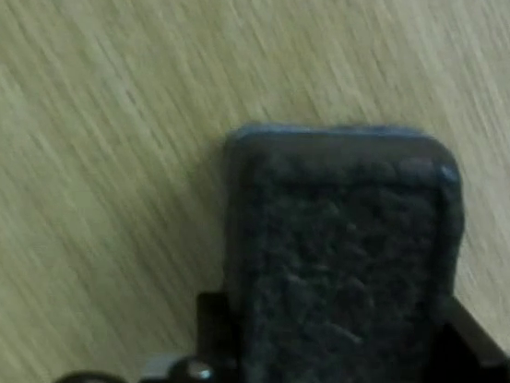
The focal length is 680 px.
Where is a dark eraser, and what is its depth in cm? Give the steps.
Position in the image: (351, 285)
Edges: (229, 304), (449, 304)
Span in the image = 449 - 229 = 220 px
Physical span ≈ 4.7 cm
Distance = focal length · physical span / span in the image = 680 · 4.7 / 220 = 14.5 cm
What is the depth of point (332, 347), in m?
0.148
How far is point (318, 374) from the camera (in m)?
0.150
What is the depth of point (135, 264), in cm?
17.4
